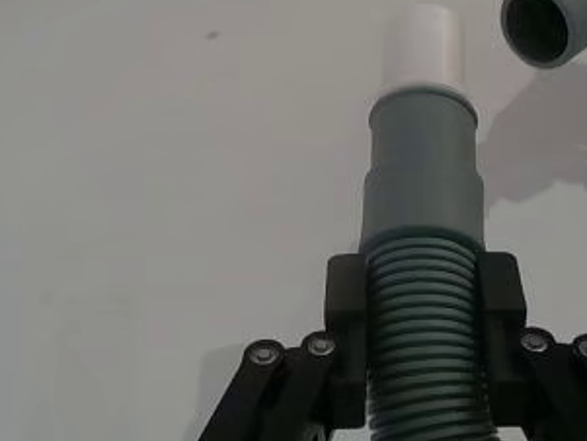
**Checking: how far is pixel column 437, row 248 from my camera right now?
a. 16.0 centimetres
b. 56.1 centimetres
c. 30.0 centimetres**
a.

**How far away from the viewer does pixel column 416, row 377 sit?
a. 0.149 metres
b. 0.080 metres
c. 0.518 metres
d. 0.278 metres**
a.

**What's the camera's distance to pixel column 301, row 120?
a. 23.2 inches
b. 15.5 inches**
b.

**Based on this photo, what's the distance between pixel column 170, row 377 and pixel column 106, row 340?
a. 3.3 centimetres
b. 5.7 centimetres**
a.

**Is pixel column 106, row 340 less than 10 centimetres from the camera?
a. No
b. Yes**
a.

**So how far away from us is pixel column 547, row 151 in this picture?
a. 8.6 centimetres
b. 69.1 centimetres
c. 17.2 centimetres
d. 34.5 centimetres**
d.

